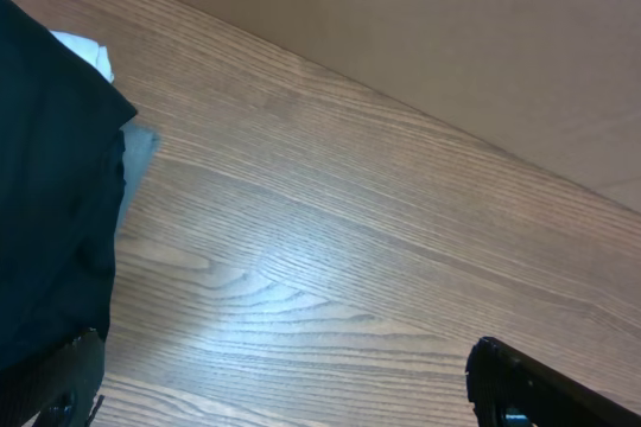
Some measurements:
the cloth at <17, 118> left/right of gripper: left
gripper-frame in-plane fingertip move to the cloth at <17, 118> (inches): 6.0 to the left; 1.1 up
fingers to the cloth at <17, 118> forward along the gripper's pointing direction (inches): 5.6
